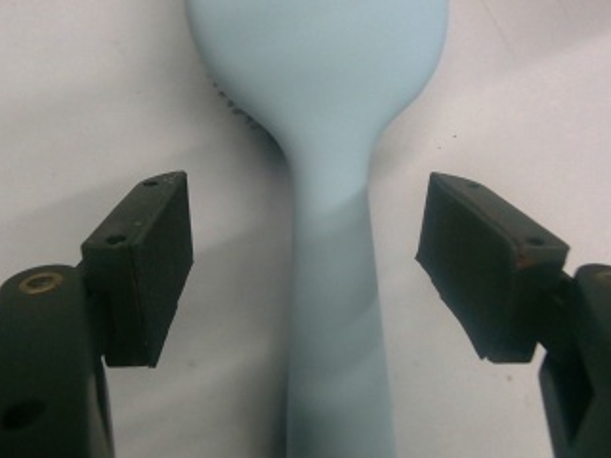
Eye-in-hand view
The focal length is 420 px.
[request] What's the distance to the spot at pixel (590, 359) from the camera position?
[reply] 6.4 cm
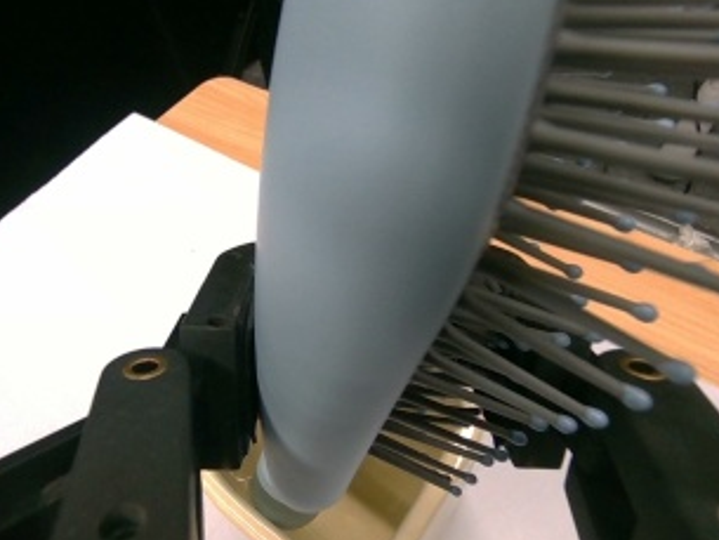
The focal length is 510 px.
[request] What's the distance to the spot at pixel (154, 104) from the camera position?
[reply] 121.1 cm
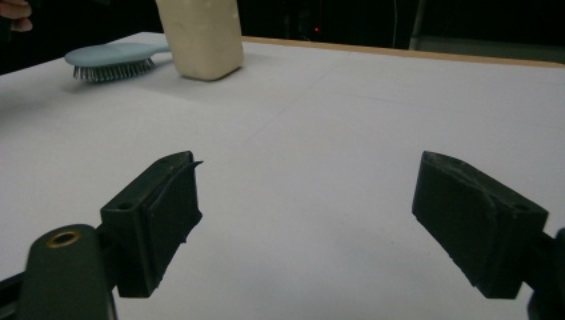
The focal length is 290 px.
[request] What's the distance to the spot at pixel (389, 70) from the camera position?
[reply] 38.2 cm
